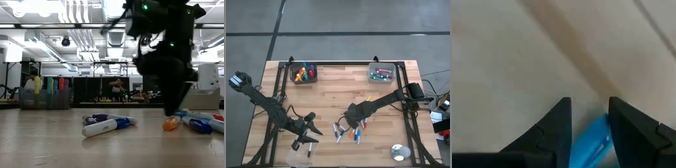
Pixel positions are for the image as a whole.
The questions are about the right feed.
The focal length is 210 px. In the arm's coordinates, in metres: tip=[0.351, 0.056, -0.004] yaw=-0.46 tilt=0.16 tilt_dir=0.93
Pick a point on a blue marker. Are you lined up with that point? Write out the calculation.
Blue marker: pixel (588, 145)
Spot straight below the gripper: (593, 104)
Offset right in the picture: about -0.003 m
Offset up in the picture: about -0.021 m
Picture right, in the arm's axes = (cos(yaw), sin(yaw)) = (cos(-0.46), sin(-0.46)) = (0.896, -0.444)
Picture up, in the arm's axes = (-sin(yaw), cos(yaw)) = (0.444, 0.896)
Move = offset right * picture right + offset up * picture up = -0.003 * (0.896, -0.444) + (-0.021) * (0.444, 0.896) = (-0.012, -0.017) m
Target = tip + move = (0.351, 0.056) + (-0.012, -0.017) = (0.339, 0.039) m
Distance to move = sqrt((-0.012)^2 + (-0.017)^2) = 0.021 m
Lined up (within 0.02 m)? 0.021 >= 0.02, so no
